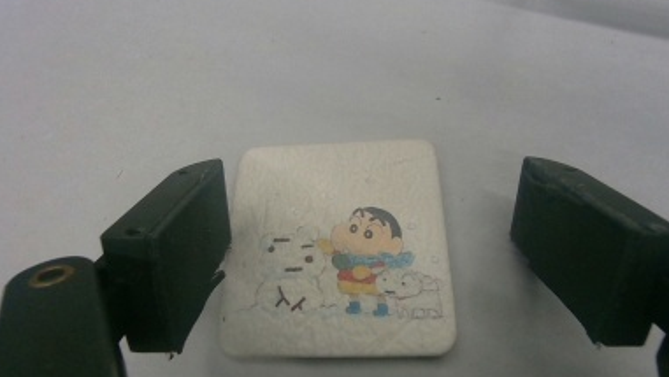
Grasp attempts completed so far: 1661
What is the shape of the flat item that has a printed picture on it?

It is approximately square with rounded corners.

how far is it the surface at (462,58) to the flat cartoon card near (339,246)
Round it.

Roughly 7 centimetres

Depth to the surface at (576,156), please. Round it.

Roughly 11 centimetres

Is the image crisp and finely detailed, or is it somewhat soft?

The image is somewhat soft, with limited fine detail.

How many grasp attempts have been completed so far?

1661 grasp attempts

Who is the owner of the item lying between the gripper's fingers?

The photo does not show who owns it, so this cannot be determined.

